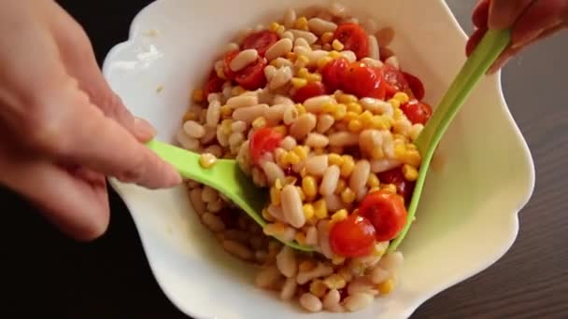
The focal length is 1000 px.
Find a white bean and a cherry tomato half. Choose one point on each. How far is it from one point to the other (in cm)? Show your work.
White bean: at (292, 206), depth ≈ 50.7 cm
Cherry tomato half: at (384, 214), depth ≈ 51.1 cm
Difference in the image plane ≈ 4.7 cm
Depth difference = 51.1 − 50.7 = 0.4 cm
Total distance = √(difference in the image plane² + depth difference²) = √(4.7² + 0.4²) = 4.7 cm
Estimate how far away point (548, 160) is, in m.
0.602
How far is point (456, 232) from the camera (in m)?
0.537
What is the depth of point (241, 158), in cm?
53.7
